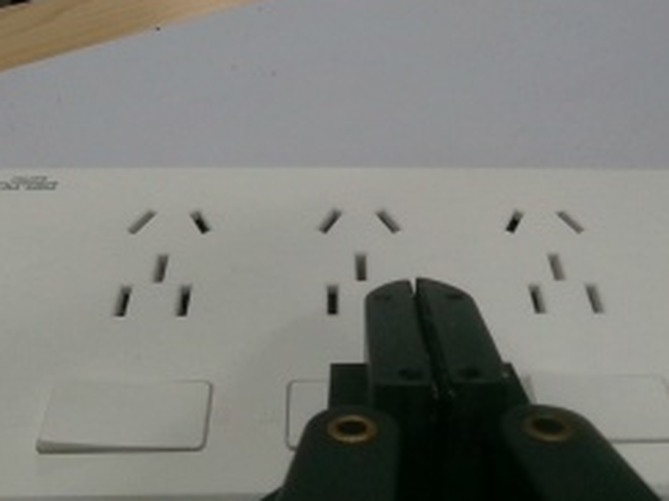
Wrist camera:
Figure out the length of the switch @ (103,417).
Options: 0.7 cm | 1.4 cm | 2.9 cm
2.9 cm
